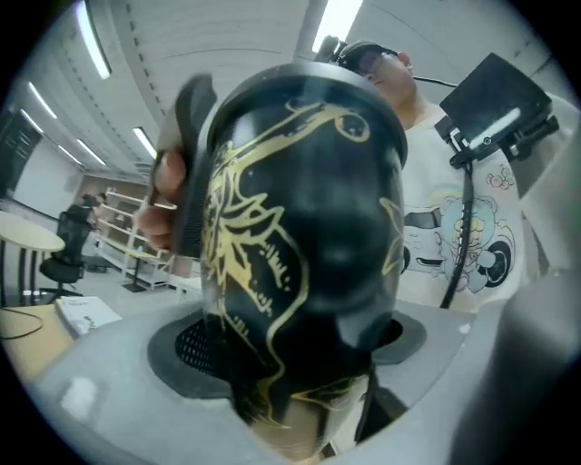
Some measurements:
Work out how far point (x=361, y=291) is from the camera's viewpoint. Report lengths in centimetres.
8.9 cm
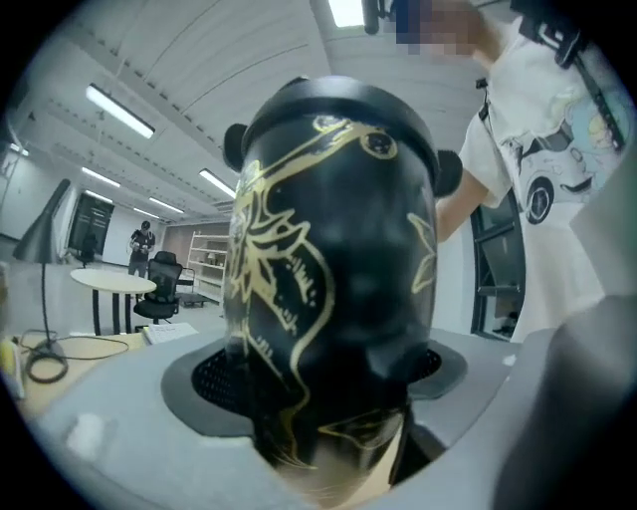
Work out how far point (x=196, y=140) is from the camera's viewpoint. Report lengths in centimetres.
138.1 cm
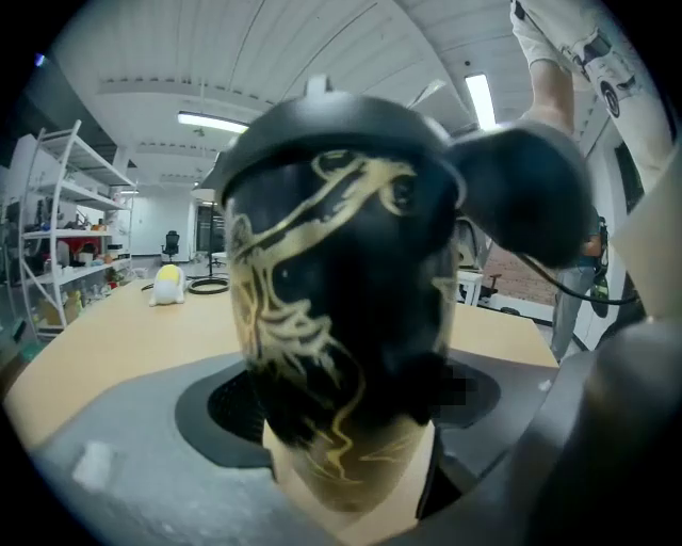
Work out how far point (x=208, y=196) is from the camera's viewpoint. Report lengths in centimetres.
37.0 cm
